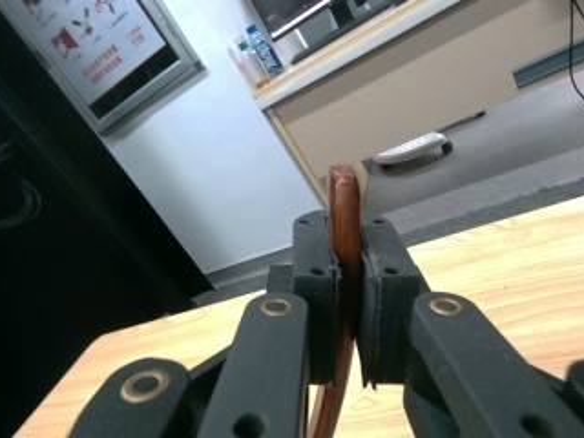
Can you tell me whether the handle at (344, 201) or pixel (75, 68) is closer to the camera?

handle at (344, 201)

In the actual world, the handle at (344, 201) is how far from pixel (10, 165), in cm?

175.3

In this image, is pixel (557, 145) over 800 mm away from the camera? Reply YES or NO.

YES.

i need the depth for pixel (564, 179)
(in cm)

125.5

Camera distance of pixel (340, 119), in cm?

144.8

